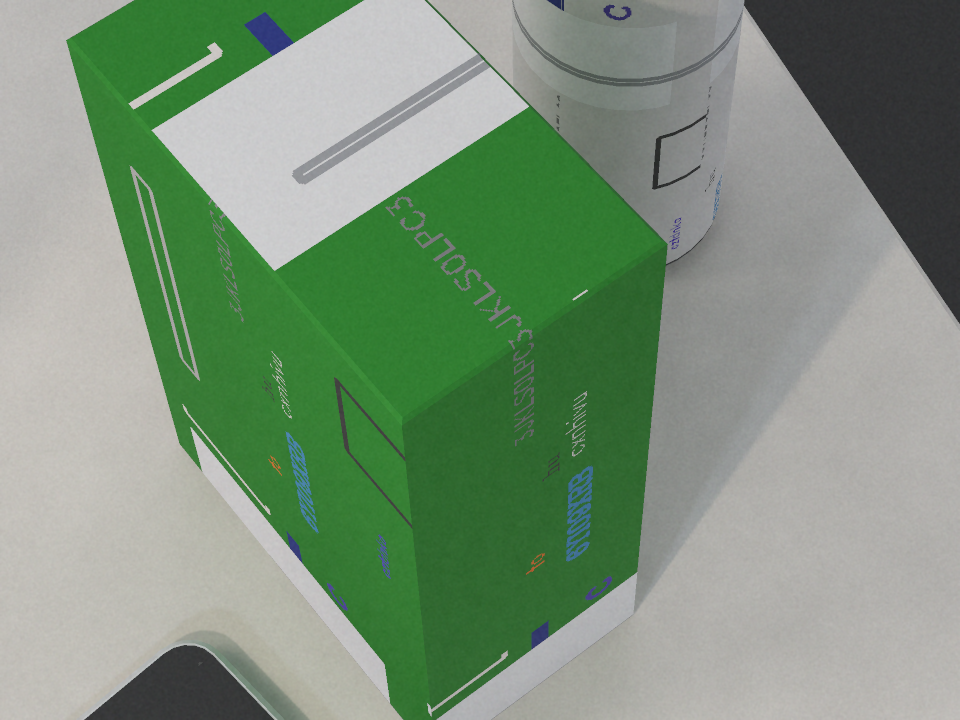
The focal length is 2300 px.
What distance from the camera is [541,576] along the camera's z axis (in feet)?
1.57

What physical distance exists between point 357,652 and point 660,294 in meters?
0.15

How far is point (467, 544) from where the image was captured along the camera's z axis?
44.0 centimetres

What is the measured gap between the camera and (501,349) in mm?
390

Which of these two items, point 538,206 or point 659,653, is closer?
point 538,206

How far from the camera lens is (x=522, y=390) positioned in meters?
0.41

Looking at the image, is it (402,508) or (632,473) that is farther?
(632,473)

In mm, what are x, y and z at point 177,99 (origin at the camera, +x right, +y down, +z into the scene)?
(-55, -47, 418)

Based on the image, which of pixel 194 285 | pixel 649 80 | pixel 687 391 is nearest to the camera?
pixel 194 285

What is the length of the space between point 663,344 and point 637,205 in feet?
0.13

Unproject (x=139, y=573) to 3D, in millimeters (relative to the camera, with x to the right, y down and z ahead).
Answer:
(-81, 51, 546)

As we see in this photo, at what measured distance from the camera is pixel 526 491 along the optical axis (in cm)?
44.0

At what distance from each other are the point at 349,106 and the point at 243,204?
0.03 m

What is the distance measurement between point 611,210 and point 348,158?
48 millimetres

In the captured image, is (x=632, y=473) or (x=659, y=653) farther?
(x=659, y=653)

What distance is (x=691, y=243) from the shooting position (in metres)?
0.58

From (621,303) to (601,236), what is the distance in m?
0.01

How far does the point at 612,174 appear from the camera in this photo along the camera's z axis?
543 millimetres

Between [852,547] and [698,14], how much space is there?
13.5 centimetres

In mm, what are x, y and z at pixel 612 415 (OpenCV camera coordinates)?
(25, 11, 441)

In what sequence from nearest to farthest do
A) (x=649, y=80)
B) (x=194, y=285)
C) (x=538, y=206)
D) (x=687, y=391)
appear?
(x=538, y=206) < (x=194, y=285) < (x=649, y=80) < (x=687, y=391)

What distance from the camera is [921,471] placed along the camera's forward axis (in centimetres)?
55.6

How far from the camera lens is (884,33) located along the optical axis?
1.51 meters
